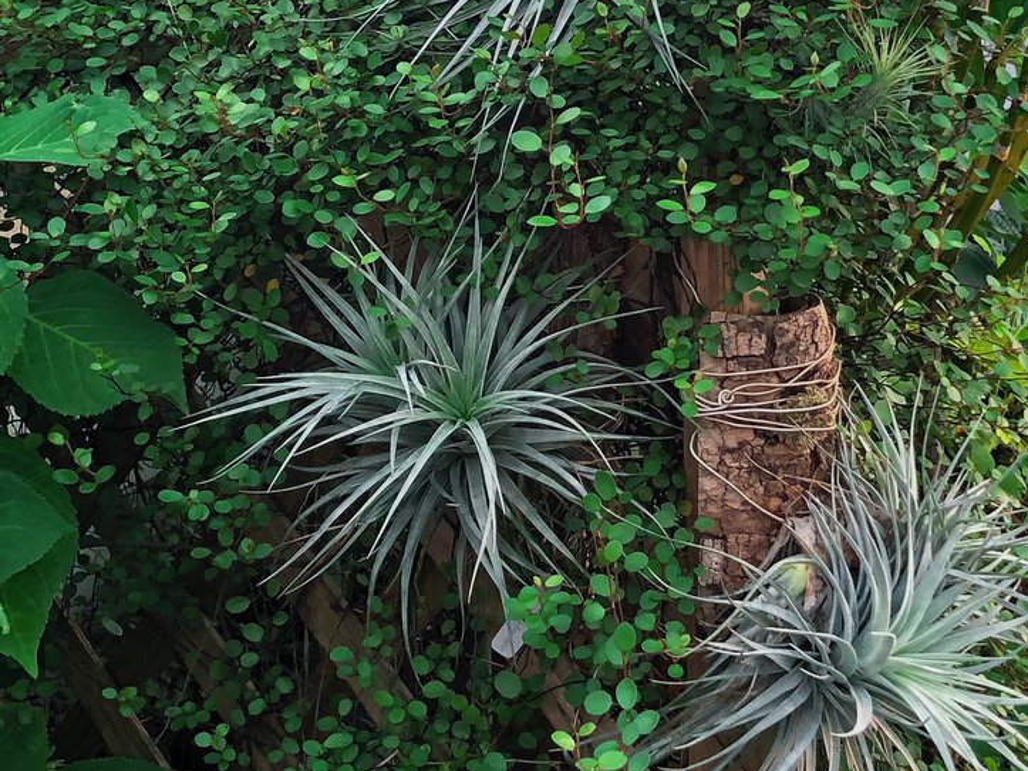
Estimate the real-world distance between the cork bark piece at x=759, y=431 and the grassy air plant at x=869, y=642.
6.3 in
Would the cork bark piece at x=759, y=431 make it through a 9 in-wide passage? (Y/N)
Y
